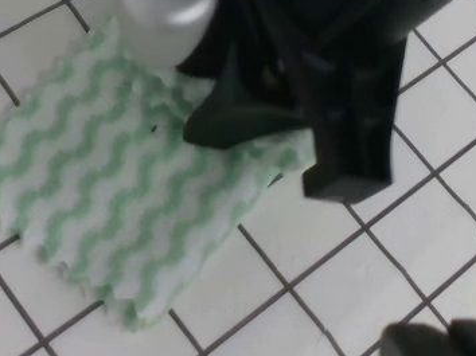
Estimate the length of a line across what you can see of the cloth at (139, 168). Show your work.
Physical size ≈ 9.9 cm
Opposite edges: (47, 81), (219, 243)
Apparent size = √((219 - 47)² + (243 - 81)²) = 236 px
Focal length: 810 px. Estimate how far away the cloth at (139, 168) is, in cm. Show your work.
Depth = focal length × physical size / apparent size = 810 × 9.9 / 236 = 34.0 cm
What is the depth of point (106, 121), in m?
0.34
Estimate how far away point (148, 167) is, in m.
0.34
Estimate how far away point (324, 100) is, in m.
0.23
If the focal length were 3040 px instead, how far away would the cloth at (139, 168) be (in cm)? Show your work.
Depth = focal length × physical size / apparent size = 3040 × 9.9 / 236 = 127.5 cm
